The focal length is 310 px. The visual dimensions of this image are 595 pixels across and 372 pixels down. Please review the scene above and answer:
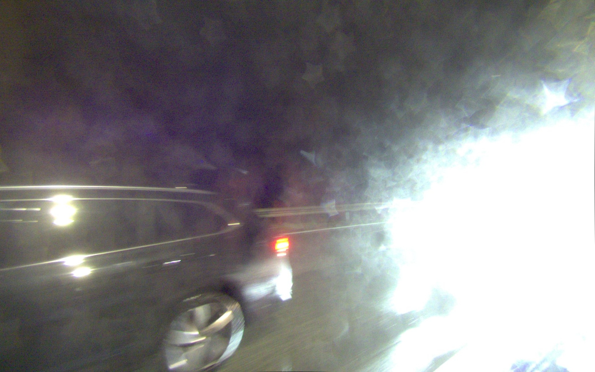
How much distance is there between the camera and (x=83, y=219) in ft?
7.19

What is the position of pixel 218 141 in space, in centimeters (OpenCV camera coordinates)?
(-436, -226, 1777)

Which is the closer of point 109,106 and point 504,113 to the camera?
point 109,106

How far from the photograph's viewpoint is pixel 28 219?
189 centimetres

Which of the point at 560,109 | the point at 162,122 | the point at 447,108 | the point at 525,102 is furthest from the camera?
the point at 525,102

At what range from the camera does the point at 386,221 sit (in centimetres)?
1327

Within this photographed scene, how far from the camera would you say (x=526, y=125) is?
132ft

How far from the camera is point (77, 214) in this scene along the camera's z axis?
202 centimetres

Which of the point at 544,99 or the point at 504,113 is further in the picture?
the point at 504,113

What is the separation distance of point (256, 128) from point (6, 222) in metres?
20.3

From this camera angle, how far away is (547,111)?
45719 millimetres

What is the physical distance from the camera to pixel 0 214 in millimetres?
1924

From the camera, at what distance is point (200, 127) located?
1274cm

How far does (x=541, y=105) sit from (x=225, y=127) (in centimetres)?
4905

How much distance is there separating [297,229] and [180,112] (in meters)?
6.48

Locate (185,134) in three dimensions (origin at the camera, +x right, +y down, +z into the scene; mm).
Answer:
(-4616, -1966, 13089)

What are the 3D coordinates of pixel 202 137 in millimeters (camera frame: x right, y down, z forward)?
(-4071, -1933, 13769)

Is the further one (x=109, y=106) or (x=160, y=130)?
(x=160, y=130)

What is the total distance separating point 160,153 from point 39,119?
409 cm

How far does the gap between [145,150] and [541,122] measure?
149 feet

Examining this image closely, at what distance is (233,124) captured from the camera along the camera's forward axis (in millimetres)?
20705

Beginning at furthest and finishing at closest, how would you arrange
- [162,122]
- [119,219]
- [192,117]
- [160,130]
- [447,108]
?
1. [447,108]
2. [192,117]
3. [160,130]
4. [162,122]
5. [119,219]

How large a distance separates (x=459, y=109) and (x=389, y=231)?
2348 centimetres
